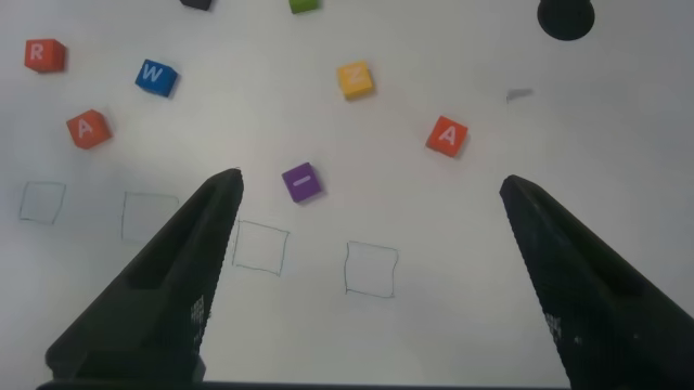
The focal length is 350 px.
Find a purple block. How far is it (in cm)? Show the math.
Pixel: (299, 178)
Edge pixels: (295, 168), (309, 196)
Size in pixels = √((309 − 295)² + (196 − 168)²) = 31 px
Actual size ≈ 3.0 cm
Depth = focal length × actual size / size in pixels = 350 × 3.0 / 31 = 33.9 cm
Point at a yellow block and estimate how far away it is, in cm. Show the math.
Pixel: (352, 74)
Edge pixels: (350, 64), (360, 96)
Size in pixels = √((360 − 350)² + (96 − 64)²) = 34 px
Actual size ≈ 3.4 cm
Depth = focal length × actual size / size in pixels = 350 × 3.4 / 34 = 35.0 cm
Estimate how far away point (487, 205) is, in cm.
34.8
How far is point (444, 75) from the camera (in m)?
0.366
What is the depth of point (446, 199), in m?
0.350
